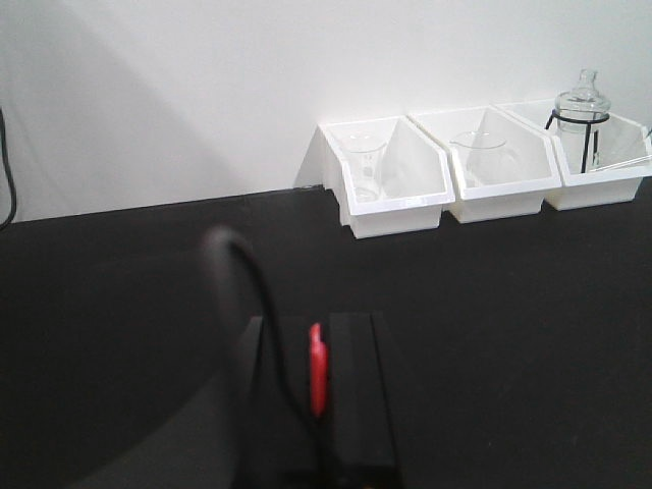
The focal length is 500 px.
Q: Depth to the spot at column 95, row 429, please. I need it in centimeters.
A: 47 cm.
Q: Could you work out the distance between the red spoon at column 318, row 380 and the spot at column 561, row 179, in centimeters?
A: 74 cm.
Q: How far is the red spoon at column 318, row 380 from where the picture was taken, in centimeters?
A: 10 cm.
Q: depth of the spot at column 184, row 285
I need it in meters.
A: 0.66 m.
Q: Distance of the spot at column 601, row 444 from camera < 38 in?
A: Yes.
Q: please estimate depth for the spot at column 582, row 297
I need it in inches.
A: 23 in.
